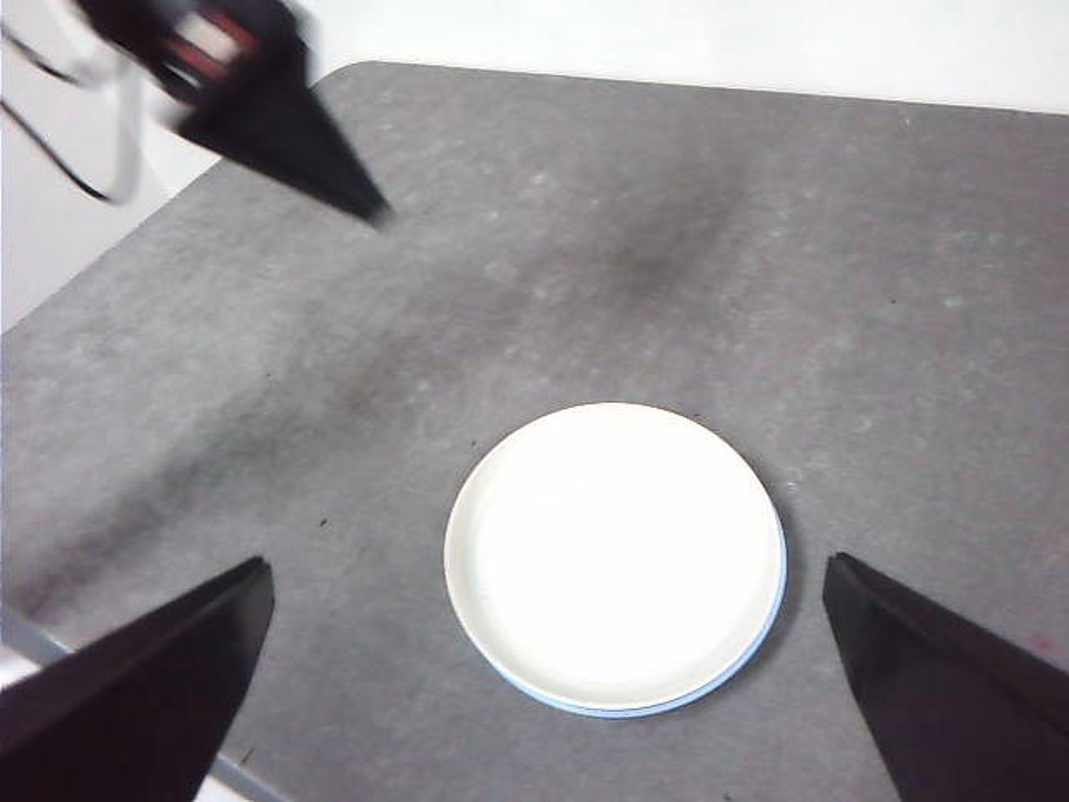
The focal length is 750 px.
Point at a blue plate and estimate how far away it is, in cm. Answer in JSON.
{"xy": [744, 660], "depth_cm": 40.6}
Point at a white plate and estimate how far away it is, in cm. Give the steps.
Location: (617, 553)
Opposite edges: (491, 666), (737, 455)
Size in the image = sqrt((737 - 491)^2 + (666 - 455)^2) = 324 px
True size: about 20.1 cm
Distance = focal length * true size / size in the image = 750 * 20.1 / 324 = 46.5 cm
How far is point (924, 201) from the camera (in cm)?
64.5
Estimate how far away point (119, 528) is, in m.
0.574
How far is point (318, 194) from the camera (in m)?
0.343
